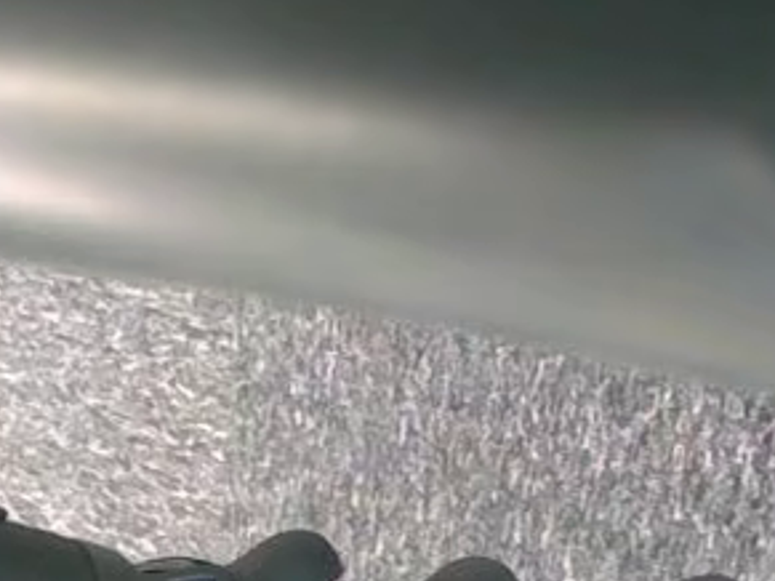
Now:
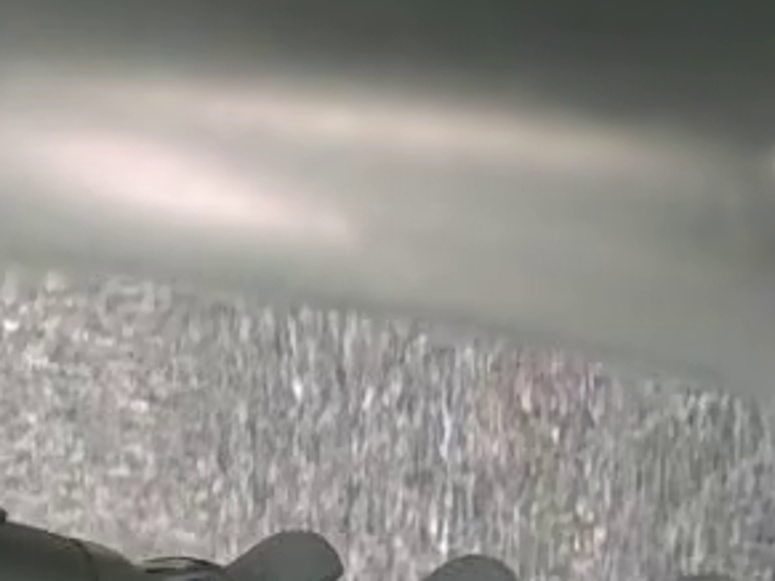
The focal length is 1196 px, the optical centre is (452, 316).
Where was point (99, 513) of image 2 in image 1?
[183, 410]
